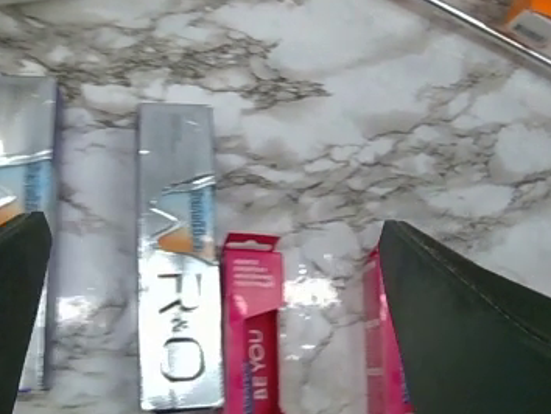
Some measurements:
Which sideways direction should the gripper take to stay clear of the silver toothpaste carton seen at (179, 322)?

right

gripper goes 20 cm forward, fingertips short of the silver toothpaste carton seen at (179, 322)?

no

